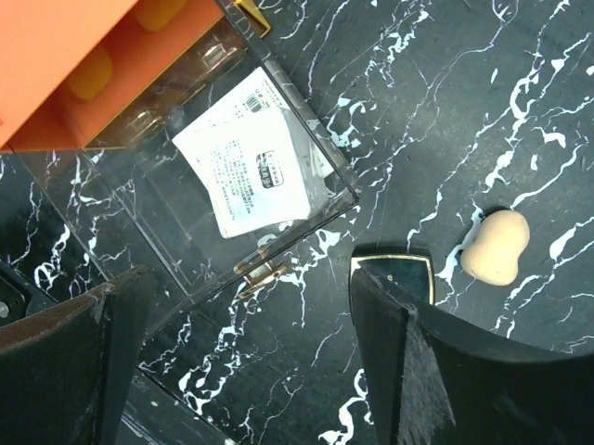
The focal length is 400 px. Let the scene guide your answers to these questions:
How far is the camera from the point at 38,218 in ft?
1.373

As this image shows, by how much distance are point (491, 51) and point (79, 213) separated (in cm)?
39.7

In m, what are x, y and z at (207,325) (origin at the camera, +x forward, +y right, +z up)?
(0.394, -0.090, -0.103)

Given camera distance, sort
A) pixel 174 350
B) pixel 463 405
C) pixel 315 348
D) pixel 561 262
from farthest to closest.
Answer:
pixel 174 350, pixel 315 348, pixel 561 262, pixel 463 405

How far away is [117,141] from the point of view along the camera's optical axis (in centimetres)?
32.7

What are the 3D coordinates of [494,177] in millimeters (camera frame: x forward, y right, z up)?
(311, 147, 34)

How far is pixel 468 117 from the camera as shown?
0.307 meters

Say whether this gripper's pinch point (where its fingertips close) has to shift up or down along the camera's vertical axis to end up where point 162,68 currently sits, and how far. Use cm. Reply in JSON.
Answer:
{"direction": "up", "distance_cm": 12.5}

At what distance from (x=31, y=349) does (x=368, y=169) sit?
28.8cm

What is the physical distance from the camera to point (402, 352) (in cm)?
9.5

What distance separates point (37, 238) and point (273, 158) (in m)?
0.362

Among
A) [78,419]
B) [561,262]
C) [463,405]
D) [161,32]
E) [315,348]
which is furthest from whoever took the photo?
[315,348]

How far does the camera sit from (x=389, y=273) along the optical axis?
324mm

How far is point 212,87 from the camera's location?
0.345m

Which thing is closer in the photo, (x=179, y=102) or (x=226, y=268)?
(x=179, y=102)

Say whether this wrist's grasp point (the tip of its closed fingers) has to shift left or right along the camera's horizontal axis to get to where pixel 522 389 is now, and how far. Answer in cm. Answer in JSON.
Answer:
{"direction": "right", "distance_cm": 4.6}

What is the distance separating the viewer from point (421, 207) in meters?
0.327

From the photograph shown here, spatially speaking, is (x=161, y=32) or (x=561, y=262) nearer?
(x=161, y=32)

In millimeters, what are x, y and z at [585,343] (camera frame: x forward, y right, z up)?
(319, 220, -93)

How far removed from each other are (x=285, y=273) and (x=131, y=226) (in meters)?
0.163

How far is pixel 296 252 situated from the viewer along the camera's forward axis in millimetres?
358

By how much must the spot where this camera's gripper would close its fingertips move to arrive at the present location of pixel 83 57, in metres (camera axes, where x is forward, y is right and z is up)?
(0.059, -0.097, 0.107)

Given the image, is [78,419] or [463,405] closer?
[463,405]

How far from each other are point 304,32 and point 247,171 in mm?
178

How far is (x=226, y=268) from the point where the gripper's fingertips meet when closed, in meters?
0.235

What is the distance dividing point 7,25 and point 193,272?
0.242 meters

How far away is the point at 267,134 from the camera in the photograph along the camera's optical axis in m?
0.194
